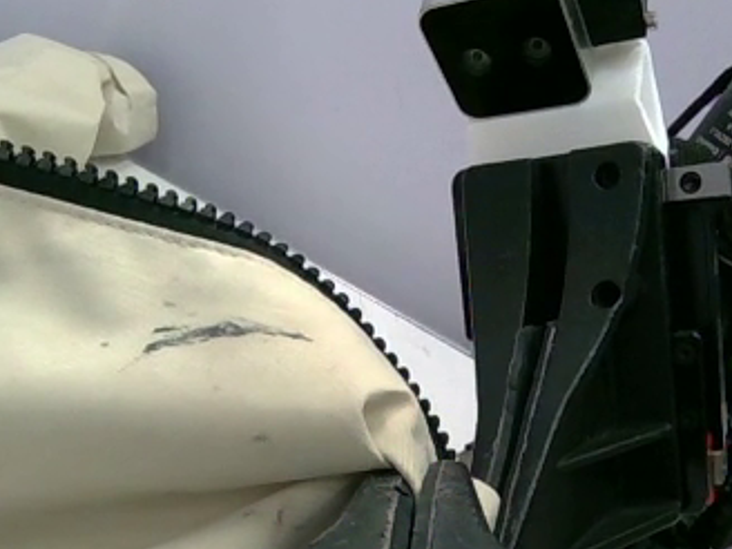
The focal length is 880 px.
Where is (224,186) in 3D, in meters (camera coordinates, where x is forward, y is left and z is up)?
(0.811, 0.124, 0.076)

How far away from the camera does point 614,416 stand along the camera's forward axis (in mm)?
222

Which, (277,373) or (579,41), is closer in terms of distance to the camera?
(277,373)

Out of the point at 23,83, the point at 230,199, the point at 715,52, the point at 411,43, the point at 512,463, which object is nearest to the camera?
the point at 512,463

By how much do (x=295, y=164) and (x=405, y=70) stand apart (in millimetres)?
126

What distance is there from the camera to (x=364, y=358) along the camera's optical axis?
14.0 centimetres

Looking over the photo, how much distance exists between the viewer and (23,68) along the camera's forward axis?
612 mm

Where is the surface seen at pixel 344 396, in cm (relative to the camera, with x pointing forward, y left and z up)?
(13.1, 0.3, -1.8)

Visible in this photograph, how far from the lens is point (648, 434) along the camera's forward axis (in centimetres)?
22.0

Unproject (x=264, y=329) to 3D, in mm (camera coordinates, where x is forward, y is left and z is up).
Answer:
(140, 16, -9)

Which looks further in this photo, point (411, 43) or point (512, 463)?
point (411, 43)

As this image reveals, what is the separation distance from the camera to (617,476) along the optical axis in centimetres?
22.1

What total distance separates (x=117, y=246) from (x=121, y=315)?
1.3 centimetres

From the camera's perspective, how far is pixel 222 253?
151 millimetres

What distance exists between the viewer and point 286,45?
0.760 metres

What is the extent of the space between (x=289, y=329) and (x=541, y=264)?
0.346 feet

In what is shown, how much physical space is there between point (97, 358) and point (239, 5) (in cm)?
66.9

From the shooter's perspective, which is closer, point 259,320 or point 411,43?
point 259,320

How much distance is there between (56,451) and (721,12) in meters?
0.648

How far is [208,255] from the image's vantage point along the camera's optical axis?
0.150 meters

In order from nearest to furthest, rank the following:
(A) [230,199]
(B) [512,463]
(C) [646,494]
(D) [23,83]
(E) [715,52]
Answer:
(B) [512,463]
(C) [646,494]
(D) [23,83]
(E) [715,52]
(A) [230,199]

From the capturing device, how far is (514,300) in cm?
22.3
